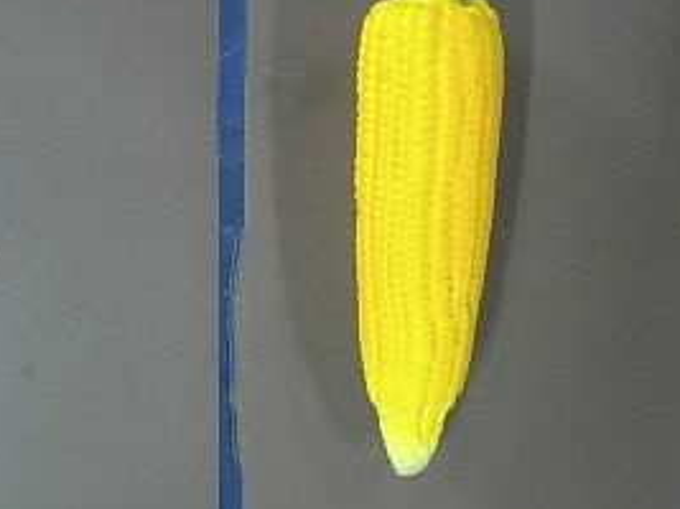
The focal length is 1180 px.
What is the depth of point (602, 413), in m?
0.479
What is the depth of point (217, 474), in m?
0.483
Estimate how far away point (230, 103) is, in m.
0.443
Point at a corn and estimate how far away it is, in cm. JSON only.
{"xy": [431, 44], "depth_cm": 39.5}
